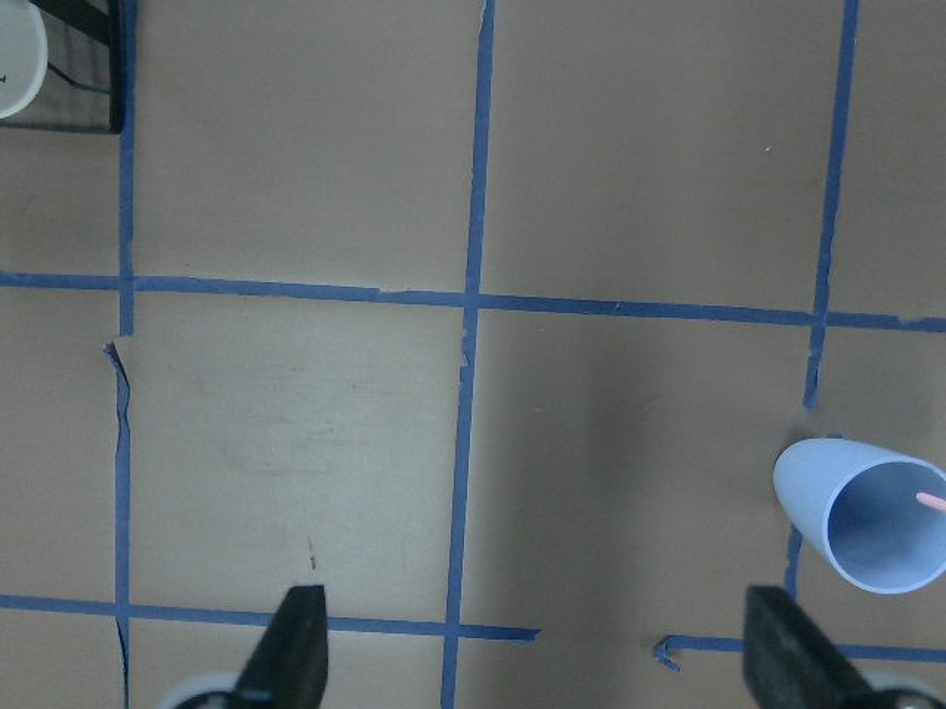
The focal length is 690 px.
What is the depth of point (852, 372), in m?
0.477
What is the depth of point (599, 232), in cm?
47.0
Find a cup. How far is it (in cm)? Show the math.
Location: (902, 539)
Edge pixels: (860, 442), (860, 587)
Apparent span = 587 - 442 = 145 px
Actual span: about 8.4 cm
Distance = focal length * actual span / apparent span = 690 * 8.4 / 145 = 40.0 cm
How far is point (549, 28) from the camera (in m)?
0.458
